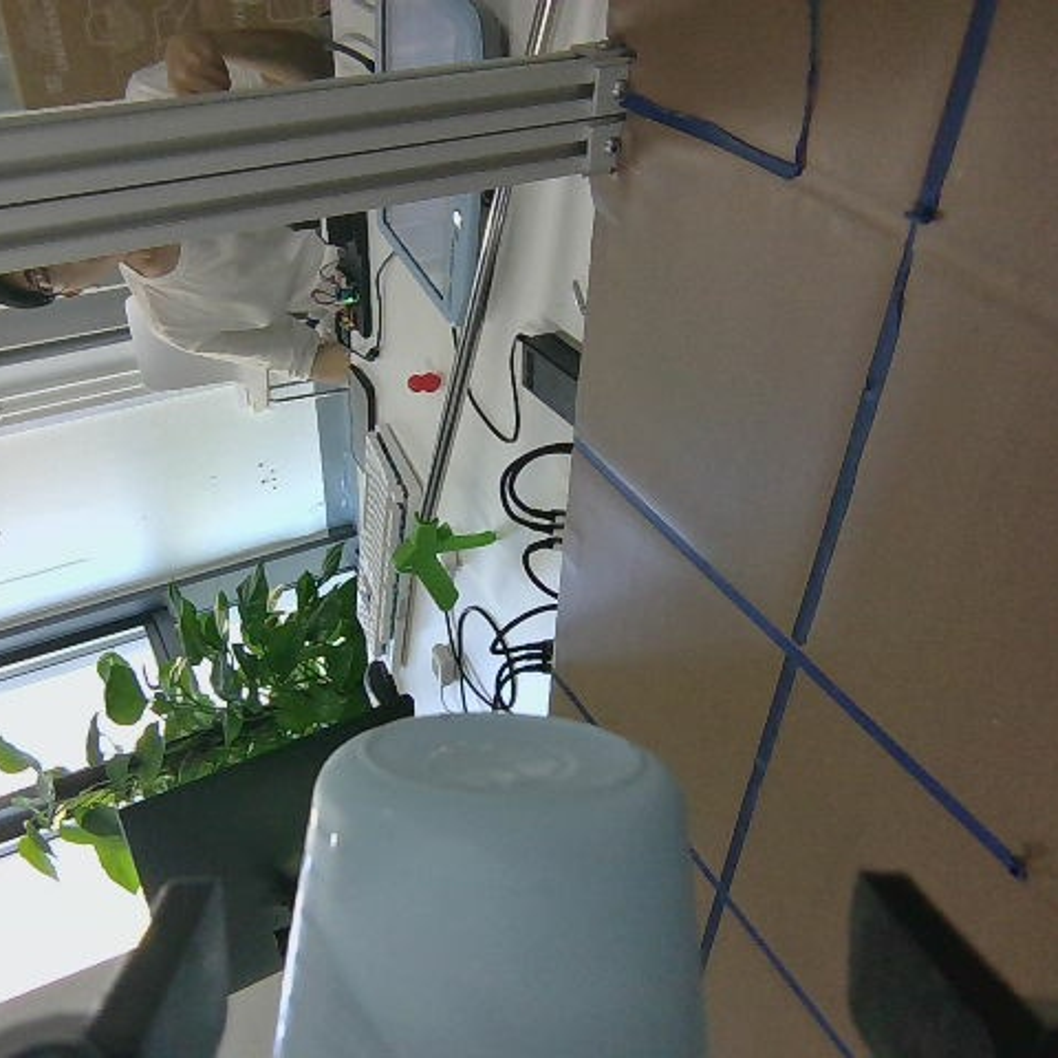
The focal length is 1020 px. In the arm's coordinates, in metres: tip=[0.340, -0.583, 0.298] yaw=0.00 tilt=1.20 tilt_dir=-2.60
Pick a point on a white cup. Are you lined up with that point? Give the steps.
White cup: at (497, 904)
Where the gripper would land if it went straight down: (530, 906)
Error right in the image ≈ 0.010 m (as if seen from straight overhead; perspective puts the point's pixel left of the landing spot)
Error up in the image ≈ 0.020 m
Image right, in the arm's axes = (cos(yaw), sin(yaw)) = (cos(0.00), sin(0.00)) = (1.000, 0.000)
Image up, in the arm's axes = (-sin(yaw), cos(yaw)) = (0.000, 1.000)
Move = error right × image right + error up × image up = 0.010 × (1.000, 0.000) + 0.020 × (0.000, 1.000) = (0.010, 0.020) m
Target = tip + move = (0.340, -0.583) + (0.010, 0.020) = (0.350, -0.563) m
Distance to move = √(0.010² + 0.020²) = 0.022 m
Lined up (within 0.02 m)? 0.022 ≥ 0.02, so no
